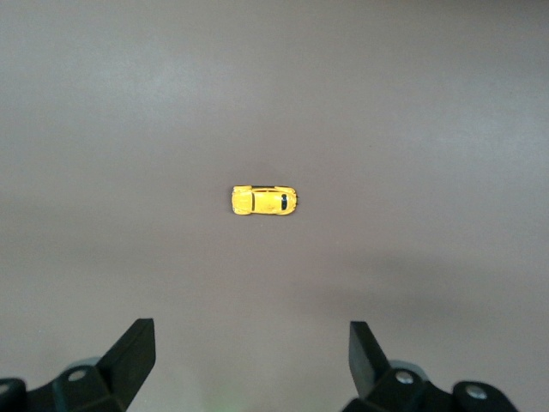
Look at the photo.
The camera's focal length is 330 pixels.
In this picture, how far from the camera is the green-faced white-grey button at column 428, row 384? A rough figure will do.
I can't find the green-faced white-grey button in this picture.
From this vantage point, how far off is pixel column 117, row 81? A rough figure will do.
21 inches
please estimate depth for the yellow beetle car at column 264, row 200
A rough figure will do.
21 inches
